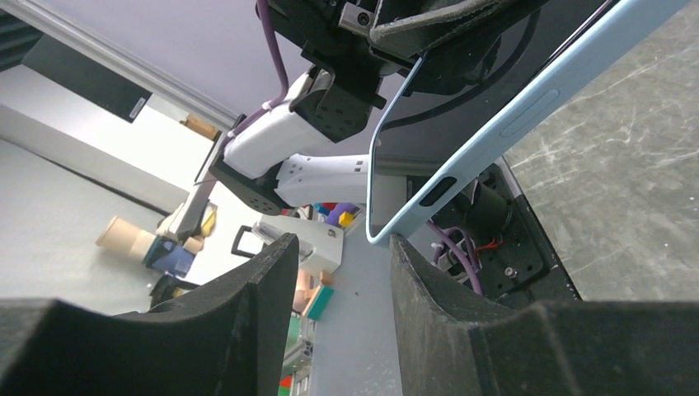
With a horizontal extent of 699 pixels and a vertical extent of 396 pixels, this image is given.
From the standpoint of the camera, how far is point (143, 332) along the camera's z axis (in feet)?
0.144

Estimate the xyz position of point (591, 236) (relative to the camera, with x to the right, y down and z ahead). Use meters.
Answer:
(0.232, 0.039, 0.350)

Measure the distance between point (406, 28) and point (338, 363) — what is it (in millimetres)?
595

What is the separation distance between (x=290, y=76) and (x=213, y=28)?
0.144 m

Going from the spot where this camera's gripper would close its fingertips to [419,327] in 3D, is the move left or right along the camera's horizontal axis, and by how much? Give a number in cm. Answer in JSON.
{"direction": "right", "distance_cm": 1.9}

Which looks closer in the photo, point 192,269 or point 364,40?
point 364,40

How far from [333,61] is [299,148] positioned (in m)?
0.128

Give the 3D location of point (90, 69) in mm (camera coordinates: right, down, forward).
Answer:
(-518, -246, 689)

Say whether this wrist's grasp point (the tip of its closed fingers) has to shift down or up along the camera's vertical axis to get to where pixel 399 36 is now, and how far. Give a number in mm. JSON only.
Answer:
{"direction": "up", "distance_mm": 85}

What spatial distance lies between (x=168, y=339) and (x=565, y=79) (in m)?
0.095

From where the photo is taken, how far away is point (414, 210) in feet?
0.421

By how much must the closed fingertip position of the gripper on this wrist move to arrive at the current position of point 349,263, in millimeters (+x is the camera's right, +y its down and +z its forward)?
(-7, 124, 613)

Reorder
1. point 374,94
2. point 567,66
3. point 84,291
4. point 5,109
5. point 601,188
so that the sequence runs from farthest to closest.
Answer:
point 5,109 > point 84,291 > point 601,188 > point 374,94 > point 567,66

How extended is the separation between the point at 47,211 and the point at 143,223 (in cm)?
62.1

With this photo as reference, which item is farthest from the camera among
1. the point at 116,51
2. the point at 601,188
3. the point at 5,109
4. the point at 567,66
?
the point at 5,109

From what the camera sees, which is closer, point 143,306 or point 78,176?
point 143,306

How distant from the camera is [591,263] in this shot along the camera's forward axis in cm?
33.7

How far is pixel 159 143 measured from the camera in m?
3.149

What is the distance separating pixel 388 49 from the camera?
0.532 ft

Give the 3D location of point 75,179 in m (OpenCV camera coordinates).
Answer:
(-2.259, -0.136, 2.848)

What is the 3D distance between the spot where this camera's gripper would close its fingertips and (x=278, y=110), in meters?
0.248

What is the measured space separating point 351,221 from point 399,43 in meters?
0.719

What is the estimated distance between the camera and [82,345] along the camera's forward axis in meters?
0.037

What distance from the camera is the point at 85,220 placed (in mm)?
2682

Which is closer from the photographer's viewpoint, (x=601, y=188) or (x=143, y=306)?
(x=601, y=188)

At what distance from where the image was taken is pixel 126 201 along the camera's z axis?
2.961 metres

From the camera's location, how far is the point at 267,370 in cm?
9.9
